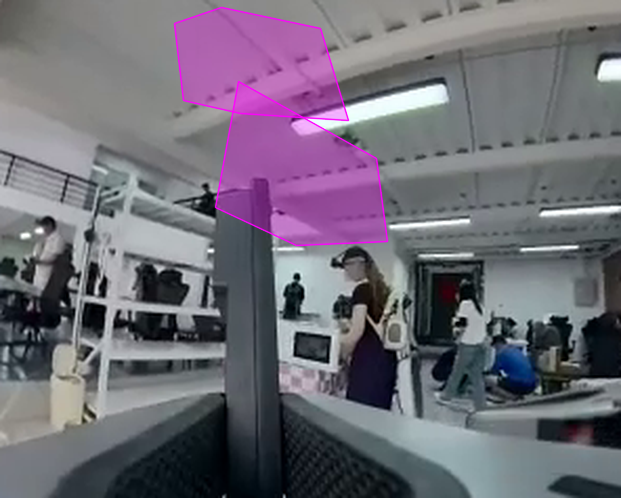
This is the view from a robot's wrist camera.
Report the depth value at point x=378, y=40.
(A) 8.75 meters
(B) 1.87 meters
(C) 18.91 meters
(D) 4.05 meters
B
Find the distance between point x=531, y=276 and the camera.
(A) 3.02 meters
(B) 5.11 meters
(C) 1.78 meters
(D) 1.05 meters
B
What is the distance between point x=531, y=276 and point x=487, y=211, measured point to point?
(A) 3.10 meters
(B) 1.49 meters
B
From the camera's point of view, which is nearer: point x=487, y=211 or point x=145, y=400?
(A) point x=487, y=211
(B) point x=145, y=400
B
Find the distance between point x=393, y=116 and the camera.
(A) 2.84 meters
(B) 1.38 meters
A
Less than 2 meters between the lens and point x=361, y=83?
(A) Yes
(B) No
B
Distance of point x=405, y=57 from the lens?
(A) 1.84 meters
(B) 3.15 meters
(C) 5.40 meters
A
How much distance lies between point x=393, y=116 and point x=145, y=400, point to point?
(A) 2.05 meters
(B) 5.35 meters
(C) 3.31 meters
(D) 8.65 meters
C
